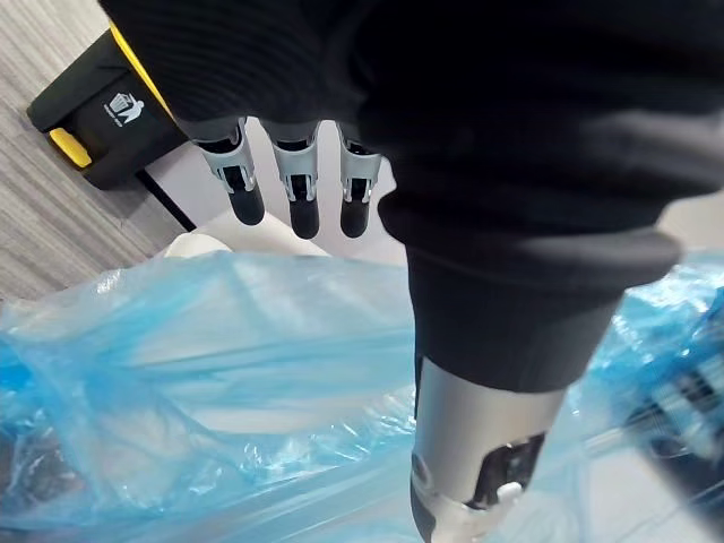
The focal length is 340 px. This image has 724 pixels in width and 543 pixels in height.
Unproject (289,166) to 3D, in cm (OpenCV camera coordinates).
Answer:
(-4.1, -5.6, 16.8)

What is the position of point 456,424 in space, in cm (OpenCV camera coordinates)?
(2.0, 3.4, 8.1)

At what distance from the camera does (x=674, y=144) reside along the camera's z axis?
0.049 meters

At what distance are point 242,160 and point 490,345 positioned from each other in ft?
0.450

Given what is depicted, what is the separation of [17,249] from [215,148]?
1.000 meters

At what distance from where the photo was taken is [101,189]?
1099 mm

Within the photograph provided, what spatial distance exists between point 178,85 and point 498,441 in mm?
107

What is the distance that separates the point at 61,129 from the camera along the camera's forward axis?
98.6 cm

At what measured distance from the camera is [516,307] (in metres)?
0.060

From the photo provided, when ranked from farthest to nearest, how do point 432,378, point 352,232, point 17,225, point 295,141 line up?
1. point 17,225
2. point 352,232
3. point 295,141
4. point 432,378

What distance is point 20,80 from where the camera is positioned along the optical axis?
98.0cm

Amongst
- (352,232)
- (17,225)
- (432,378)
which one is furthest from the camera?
(17,225)

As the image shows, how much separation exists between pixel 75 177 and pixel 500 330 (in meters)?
1.369

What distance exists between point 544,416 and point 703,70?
67 mm

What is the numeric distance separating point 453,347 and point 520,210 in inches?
1.20

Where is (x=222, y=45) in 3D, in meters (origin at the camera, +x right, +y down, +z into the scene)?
(-0.027, -0.043, 0.062)

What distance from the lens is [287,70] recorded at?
0.065m

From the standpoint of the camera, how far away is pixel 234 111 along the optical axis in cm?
8.2

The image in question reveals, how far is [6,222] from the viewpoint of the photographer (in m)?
0.789

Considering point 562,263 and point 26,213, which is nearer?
point 562,263

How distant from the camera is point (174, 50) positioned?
66 mm

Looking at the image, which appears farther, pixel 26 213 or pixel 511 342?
pixel 26 213

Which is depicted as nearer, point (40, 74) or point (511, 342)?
point (511, 342)
